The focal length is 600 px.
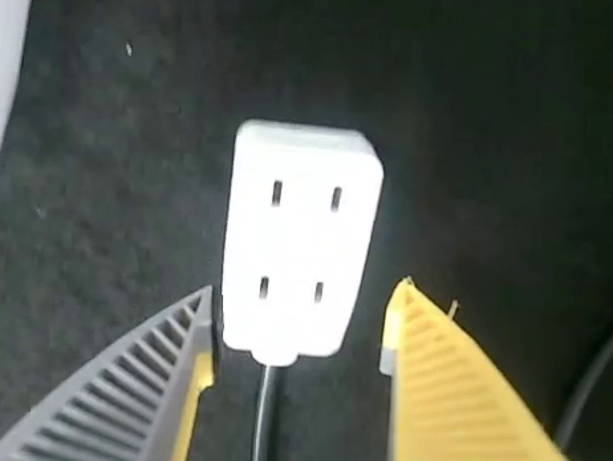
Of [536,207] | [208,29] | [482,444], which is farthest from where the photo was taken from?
[536,207]

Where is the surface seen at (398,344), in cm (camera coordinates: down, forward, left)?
(2.1, 11.3, -1.7)

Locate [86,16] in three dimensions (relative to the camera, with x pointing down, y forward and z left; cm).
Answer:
(-4.6, 12.4, 4.7)

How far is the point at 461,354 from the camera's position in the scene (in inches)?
4.29

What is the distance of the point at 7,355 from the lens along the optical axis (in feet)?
0.517

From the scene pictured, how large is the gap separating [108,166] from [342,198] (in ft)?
0.184

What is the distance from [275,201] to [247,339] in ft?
0.112

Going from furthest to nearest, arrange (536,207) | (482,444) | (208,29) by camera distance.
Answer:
1. (536,207)
2. (208,29)
3. (482,444)

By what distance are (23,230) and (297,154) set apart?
73 millimetres

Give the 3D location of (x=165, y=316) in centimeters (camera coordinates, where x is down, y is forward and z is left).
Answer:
(1.7, 11.5, 2.7)

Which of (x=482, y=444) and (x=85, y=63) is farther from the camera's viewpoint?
(x=85, y=63)

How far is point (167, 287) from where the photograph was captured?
152 mm

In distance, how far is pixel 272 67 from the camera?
0.431 feet

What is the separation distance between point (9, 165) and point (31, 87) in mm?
20

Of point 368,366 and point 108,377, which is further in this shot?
point 368,366

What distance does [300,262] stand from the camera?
130 millimetres

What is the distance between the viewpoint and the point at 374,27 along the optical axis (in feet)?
0.426

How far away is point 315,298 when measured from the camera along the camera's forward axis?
135mm

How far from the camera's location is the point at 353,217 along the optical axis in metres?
0.127

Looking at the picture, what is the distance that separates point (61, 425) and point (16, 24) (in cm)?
8.1

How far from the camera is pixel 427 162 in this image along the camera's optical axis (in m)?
0.143

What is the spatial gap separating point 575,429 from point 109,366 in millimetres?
137

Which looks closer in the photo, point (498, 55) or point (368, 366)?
point (498, 55)
